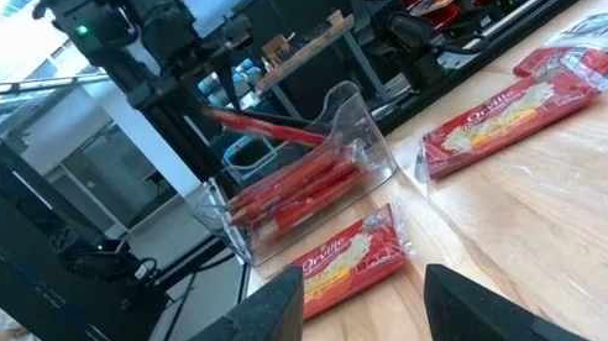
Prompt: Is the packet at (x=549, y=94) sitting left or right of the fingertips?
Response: Hmm, right.

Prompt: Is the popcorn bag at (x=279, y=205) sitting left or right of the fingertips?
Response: Hmm, left.

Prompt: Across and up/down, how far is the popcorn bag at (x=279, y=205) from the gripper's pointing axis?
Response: You'd move 6.6 centimetres left and 11.1 centimetres down.

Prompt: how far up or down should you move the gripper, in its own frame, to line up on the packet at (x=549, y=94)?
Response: Go 2.8 centimetres up.

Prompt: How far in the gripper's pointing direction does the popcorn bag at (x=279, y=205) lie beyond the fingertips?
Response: Looks like 36.9 centimetres.

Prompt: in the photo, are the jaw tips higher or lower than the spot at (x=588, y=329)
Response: The jaw tips are higher in the photo.

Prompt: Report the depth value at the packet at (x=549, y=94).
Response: The packet at (x=549, y=94) sits about 36.7 centimetres away.

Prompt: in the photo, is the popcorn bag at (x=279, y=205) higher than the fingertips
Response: Yes.

